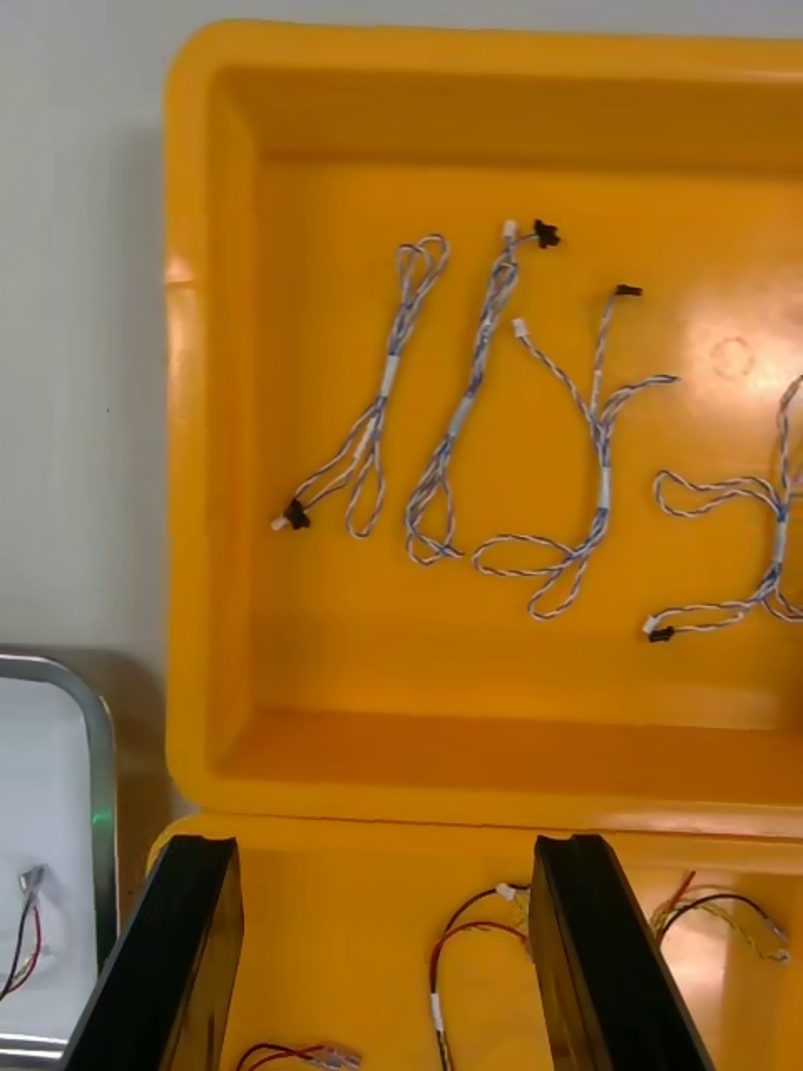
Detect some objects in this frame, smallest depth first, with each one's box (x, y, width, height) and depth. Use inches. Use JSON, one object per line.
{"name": "blue white twisted cable", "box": [405, 221, 154, 345], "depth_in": 12.0}
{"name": "blue white twisted cable", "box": [271, 233, 179, 306], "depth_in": 12.1}
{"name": "blue white twisted cable", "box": [472, 284, 206, 337], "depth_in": 12.3}
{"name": "blue white twisted cable", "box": [644, 375, 159, 268], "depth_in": 12.7}
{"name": "yellow plastic tray", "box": [166, 23, 637, 814], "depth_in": 13.2}
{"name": "yellow plastic tray", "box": [162, 815, 641, 256], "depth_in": 13.8}
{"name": "red black wire cable", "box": [236, 1043, 125, 28], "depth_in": 14.2}
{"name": "silver metal tray", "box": [0, 653, 119, 415], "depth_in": 14.2}

